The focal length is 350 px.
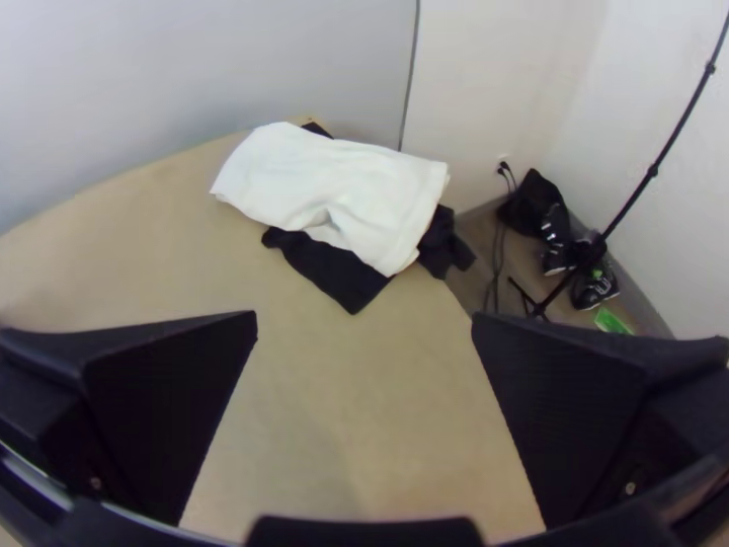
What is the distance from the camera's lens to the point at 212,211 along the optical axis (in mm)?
471

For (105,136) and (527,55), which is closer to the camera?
(105,136)

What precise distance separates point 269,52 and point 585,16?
1142mm

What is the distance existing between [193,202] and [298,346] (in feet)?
0.93

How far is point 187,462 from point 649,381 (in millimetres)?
95

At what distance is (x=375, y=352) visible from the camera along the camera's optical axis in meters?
0.38

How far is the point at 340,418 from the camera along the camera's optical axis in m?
0.34

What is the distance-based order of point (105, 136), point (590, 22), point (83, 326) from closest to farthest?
point (83, 326), point (105, 136), point (590, 22)

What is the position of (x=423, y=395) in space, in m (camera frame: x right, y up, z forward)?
(0.062, -0.132, 0.354)

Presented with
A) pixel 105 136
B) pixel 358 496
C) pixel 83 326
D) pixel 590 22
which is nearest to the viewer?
pixel 358 496

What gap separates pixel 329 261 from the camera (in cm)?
42.9

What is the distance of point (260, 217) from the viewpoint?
0.44 meters

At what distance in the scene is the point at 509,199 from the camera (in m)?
1.63

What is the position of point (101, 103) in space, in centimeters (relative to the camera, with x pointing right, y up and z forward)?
(-46.9, 28.0, 42.7)

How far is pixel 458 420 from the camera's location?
0.34 meters

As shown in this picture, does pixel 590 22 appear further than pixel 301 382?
Yes

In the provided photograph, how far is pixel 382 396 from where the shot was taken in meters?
0.35

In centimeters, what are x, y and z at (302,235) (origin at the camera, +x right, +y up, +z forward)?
(-7.9, 4.8, 43.7)

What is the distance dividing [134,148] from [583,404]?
0.73 m

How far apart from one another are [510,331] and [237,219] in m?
0.45

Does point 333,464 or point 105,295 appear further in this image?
point 105,295

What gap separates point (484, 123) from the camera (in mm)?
1052

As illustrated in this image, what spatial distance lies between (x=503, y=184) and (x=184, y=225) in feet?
4.66
